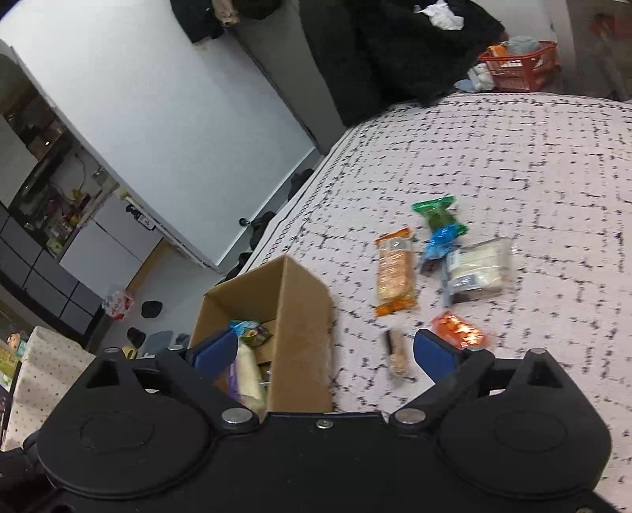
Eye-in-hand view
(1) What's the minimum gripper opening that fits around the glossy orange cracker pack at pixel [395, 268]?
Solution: About 4.0 centimeters across.
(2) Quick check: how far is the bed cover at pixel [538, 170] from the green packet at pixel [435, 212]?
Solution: Best guess: 16.4 centimeters.
